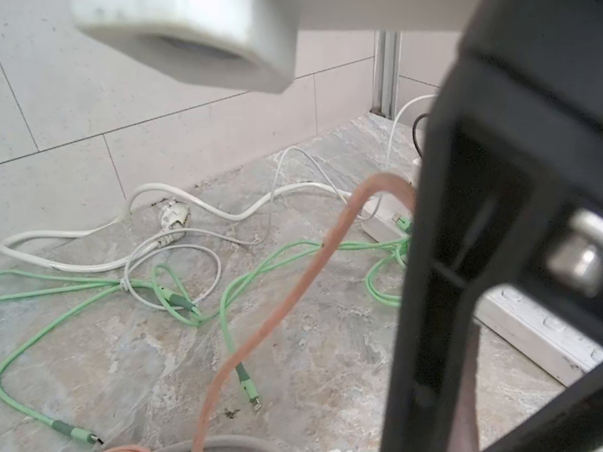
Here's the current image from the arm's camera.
What's farther from the viewpoint: the surface at (24, 445) or the surface at (330, 134)?
=> The surface at (330, 134) is further.
Is it the case that the surface at (196, 266) lies farther from the camera than the surface at (153, 129)? Yes or no?
=> No.
Given the surface at (539, 359) and the surface at (177, 185), return the one closer to the camera.
=> The surface at (539, 359) sits closer.
Quick one: depth of the surface at (43, 48)?
=> Somewhere near 45.1 centimeters.
The surface at (177, 185) to the surface at (153, 129), how far?
=> Roughly 6.5 centimeters in a straight line.
What distance separates the surface at (330, 134) from the surface at (196, 266)?
=> It comes to 31.2 centimeters.
